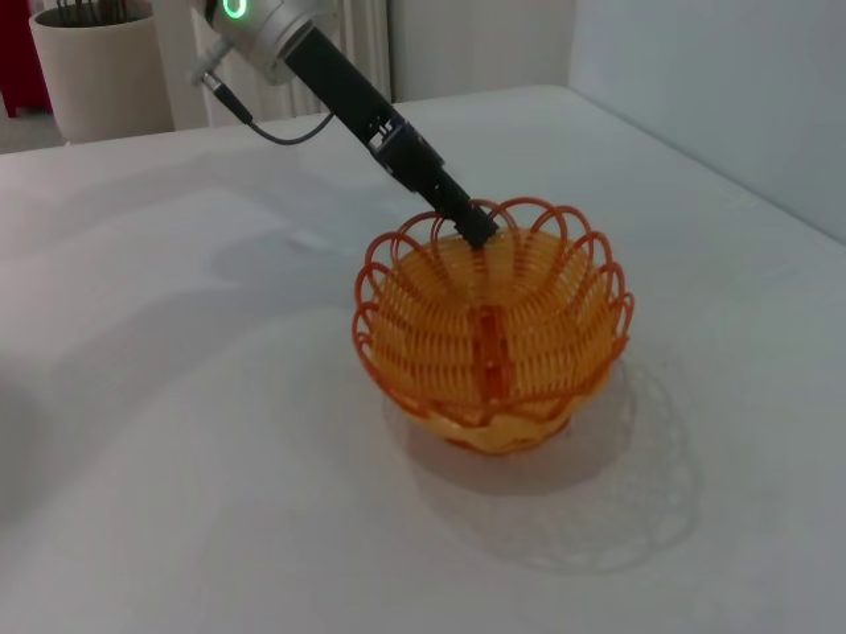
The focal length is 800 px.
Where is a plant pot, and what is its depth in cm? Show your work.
Location: (99, 66)
Edges: (45, 78), (161, 57)
Apparent span = sqrt((161 - 45)^2 + (78 - 57)^2) = 118 px
Actual span: about 25.3 cm
Distance = focal length * actual span / apparent span = 800 * 25.3 / 118 = 171.5 cm
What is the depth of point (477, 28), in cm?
131.5
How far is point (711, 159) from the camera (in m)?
0.635
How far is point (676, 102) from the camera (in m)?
0.664
